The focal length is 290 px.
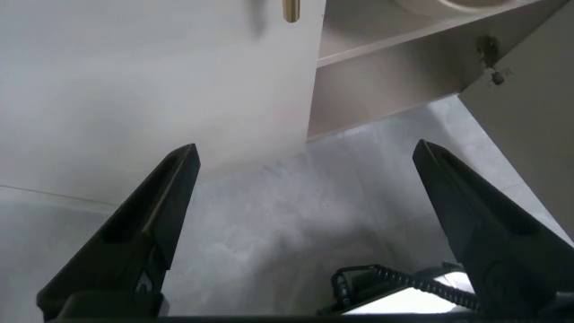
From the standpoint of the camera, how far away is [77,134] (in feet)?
1.028

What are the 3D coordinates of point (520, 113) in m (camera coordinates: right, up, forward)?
(0.447, 0.098, 0.553)

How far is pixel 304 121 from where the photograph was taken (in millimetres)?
507

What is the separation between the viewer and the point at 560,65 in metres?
0.458

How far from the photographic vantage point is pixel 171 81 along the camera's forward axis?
0.919 feet

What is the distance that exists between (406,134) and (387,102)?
0.118 m

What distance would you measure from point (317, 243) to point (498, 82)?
50.2cm

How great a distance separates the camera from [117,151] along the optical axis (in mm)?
380

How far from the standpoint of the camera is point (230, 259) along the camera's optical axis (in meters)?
0.691

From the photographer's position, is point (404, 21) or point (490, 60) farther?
point (490, 60)

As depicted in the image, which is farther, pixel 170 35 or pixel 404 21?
pixel 404 21

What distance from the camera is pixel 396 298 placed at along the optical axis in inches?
17.48

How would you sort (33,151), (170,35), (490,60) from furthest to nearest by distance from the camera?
1. (490,60)
2. (33,151)
3. (170,35)

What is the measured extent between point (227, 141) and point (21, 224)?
0.299 meters

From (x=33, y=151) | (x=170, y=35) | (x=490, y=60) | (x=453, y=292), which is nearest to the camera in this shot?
(x=170, y=35)

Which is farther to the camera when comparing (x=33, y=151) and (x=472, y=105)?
(x=472, y=105)

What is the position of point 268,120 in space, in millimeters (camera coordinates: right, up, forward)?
(-27, 68, 450)

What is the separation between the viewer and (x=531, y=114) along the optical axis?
0.536m

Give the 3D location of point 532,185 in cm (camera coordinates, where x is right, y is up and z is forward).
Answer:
(51.1, -4.2, 60.1)

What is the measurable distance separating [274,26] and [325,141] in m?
0.516

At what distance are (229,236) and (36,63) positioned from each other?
551mm

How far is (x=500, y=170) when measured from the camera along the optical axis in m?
0.737

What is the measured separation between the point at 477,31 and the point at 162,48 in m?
0.616
